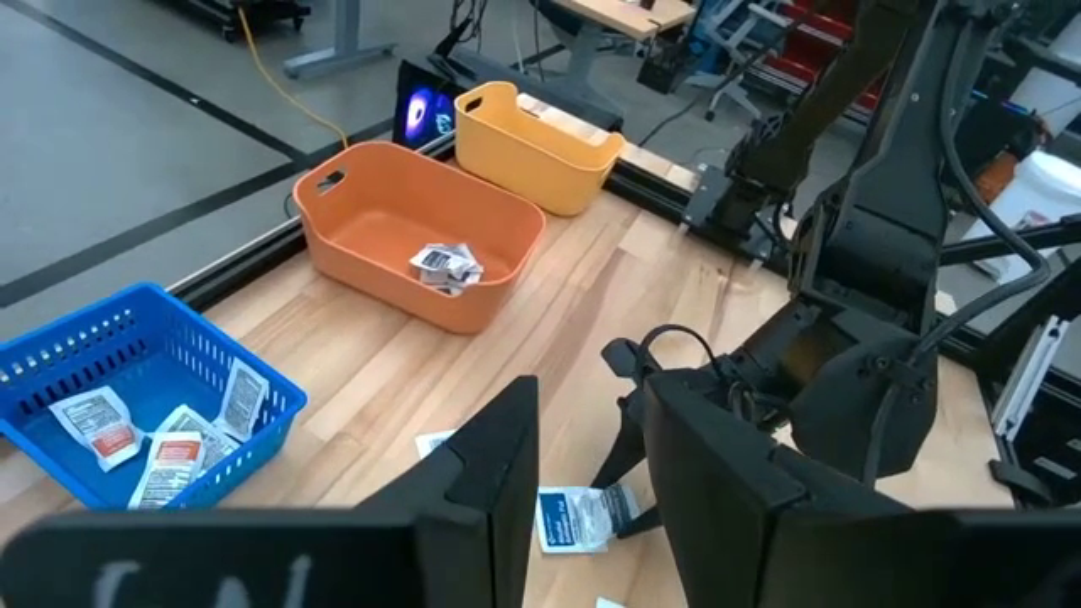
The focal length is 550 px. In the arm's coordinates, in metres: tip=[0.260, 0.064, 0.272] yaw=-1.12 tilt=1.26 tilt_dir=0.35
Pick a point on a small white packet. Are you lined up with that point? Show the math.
Small white packet: at (92, 414)
Going straight down, the gripper lands: below the image
Offset right in the image ≈ -0.236 m
Offset up in the image ≈ 0.155 m
Image right, in the arm's axes = (cos(yaw), sin(yaw)) = (cos(-1.12), sin(-1.12)) = (0.436, -0.900)
Image up, in the arm's axes = (-sin(yaw), cos(yaw)) = (0.900, 0.436)
Move = offset right × image right + offset up × image up = -0.236 × (0.436, -0.900) + 0.155 × (0.900, 0.436) = (0.037, 0.280) m
Goal = tip + move = (0.260, 0.064) + (0.037, 0.280) = (0.297, 0.344) m
Distance to move = √(0.037² + 0.280²) = 0.282 m
Lined up (within 0.02 m)? 0.282 ≥ 0.02, so no
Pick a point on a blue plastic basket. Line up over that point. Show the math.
Blue plastic basket: at (137, 345)
Going straight down, the gripper lands: below the image
Offset right in the image ≈ -0.235 m
Offset up in the image ≈ 0.208 m
Image right, in the arm's axes = (cos(yaw), sin(yaw)) = (cos(-1.12), sin(-1.12)) = (0.436, -0.900)
Image up, in the arm's axes = (-sin(yaw), cos(yaw)) = (0.900, 0.436)
Move = offset right × image right + offset up × image up = -0.235 × (0.436, -0.900) + 0.208 × (0.900, 0.436) = (0.085, 0.302) m
Goal = tip + move = (0.260, 0.064) + (0.085, 0.302) = (0.345, 0.366) m
Distance to move = √(0.085² + 0.302²) = 0.314 m
Lined up already (within 0.02 m)? 0.314 ≥ 0.02, so no
